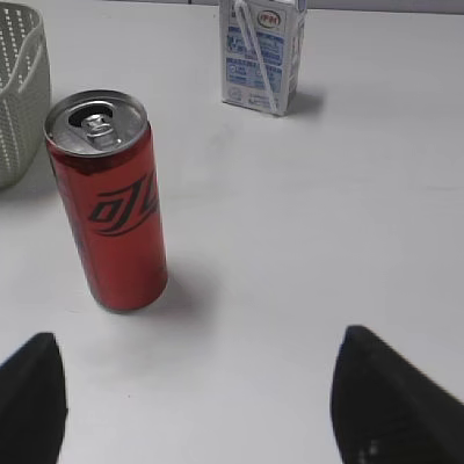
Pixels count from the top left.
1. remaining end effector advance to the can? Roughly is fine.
Close to 20 centimeters.
